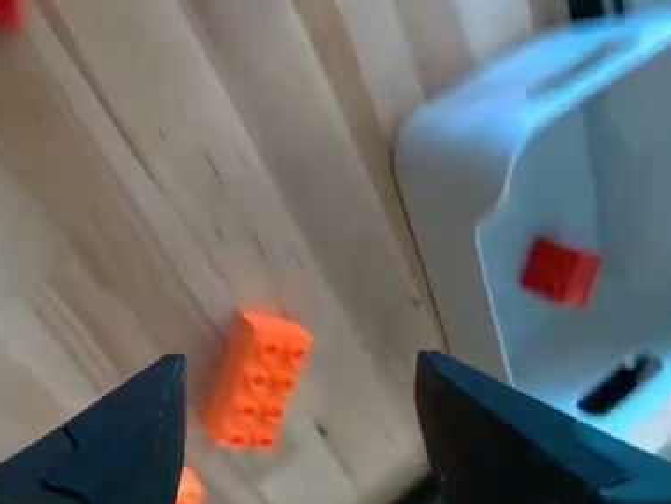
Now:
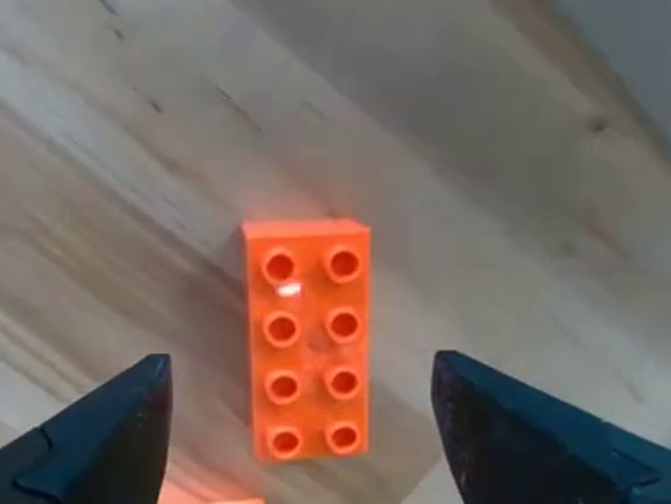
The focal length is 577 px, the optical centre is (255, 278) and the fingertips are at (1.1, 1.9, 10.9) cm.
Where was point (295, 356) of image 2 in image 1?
[258, 395]
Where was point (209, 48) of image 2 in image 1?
[257, 208]
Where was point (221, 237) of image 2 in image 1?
[228, 316]
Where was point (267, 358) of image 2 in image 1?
[245, 393]
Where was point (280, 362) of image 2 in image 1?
[250, 397]
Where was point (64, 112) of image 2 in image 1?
[170, 225]
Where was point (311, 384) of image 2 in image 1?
[260, 412]
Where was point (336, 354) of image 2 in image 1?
[278, 399]
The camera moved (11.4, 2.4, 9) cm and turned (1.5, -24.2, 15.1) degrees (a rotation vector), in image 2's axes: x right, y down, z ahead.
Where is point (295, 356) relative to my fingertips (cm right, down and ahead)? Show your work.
Same point in image 1: (258, 395)
Lens distortion: small
Without the rotation = (258, 395) rotated by (-1.5, 24.2, -15.1) degrees = (554, 385)
Parallax in x = 554 - 295 = 259 px
Pixels from centre = 554 - 255 = 299 px
Depth = (focal length * move right - pixels from centre * move ahead) / parallax = (577 * 11.4 - 299 * 9) / 259 = (6577.8 - 2691) / 259 = 3886.8 / 259 = 15.0 cm
Right of the camera = (x - centre x) * depth / focal length = (295 - 255) * 15.0 / 577 = 1.0 cm
Down from the camera = (y - centre y) * depth / focal length = (356 - 278) * 15.0 / 577 = 2.0 cm
Offset = (right, down, depth) - fingertips = (1.0, 2.0, 15.0) - (1.1, 1.9, 10.9) = (-0.1, 0.1, 4.1) cm
Between the fingers? no
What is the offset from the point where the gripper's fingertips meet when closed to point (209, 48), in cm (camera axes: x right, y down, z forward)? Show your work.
Same point in image 1: (257, 208)
Lens distortion: small
Without the rotation = (257, 208) rotated by (-1.5, 24.2, -15.1) degrees = (494, 186)
Parallax in x = 494 - 209 = 285 px
Pixels from centre = 494 - 255 = 239 px
Depth = (focal length * move right - pixels from centre * move ahead) / parallax = (577 * 11.4 - 239 * 9) / 285 = (6577.8 - 2151) / 285 = 4426.8 / 285 = 15.5 cm
Right of the camera = (x - centre x) * depth / focal length = (209 - 255) * 15.5 / 577 = -1.2 cm
Down from the camera = (y - centre y) * depth / focal length = (48 - 278) * 15.5 / 577 = -6.2 cm
Offset = (right, down, depth) - fingertips = (-1.2, -6.2, 15.5) - (1.1, 1.9, 10.9) = (-2.3, -8.1, 4.6) cm
Between the fingers? no
